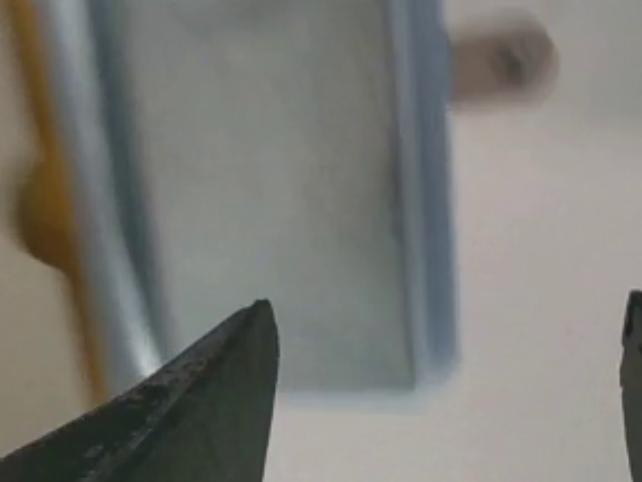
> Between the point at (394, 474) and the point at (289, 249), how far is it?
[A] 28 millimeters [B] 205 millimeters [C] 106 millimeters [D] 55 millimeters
B
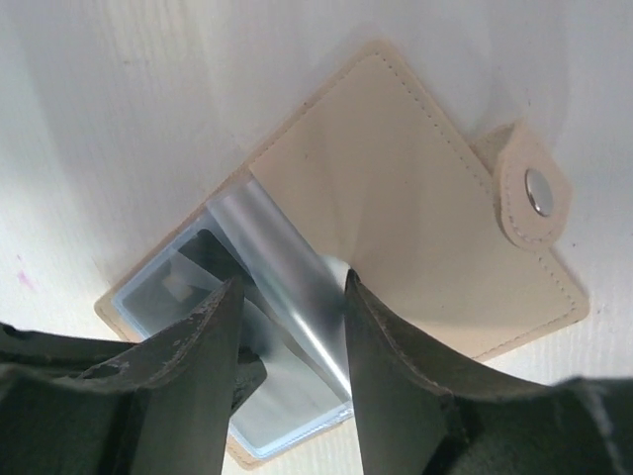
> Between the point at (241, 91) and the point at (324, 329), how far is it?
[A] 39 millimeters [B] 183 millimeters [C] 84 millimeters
C
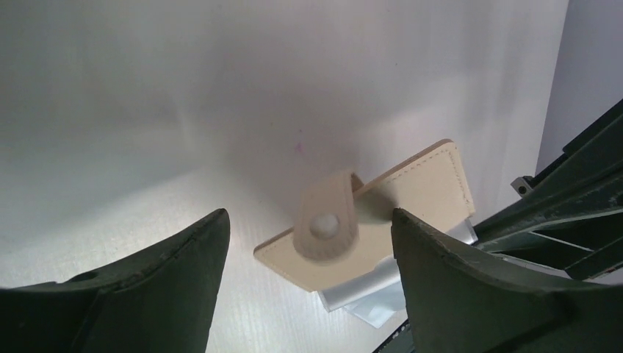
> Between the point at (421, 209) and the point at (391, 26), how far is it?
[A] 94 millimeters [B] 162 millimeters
B
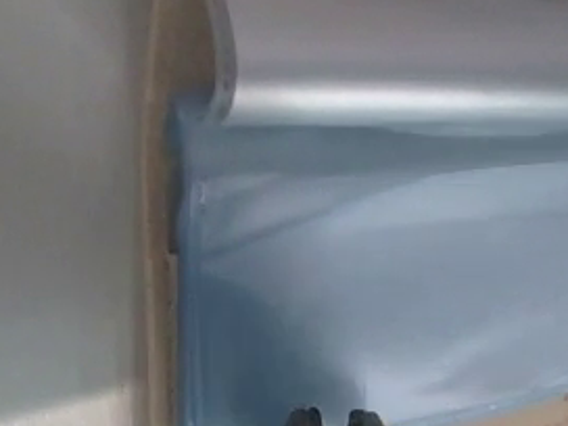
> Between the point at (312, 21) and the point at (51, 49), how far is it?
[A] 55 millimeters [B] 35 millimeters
B
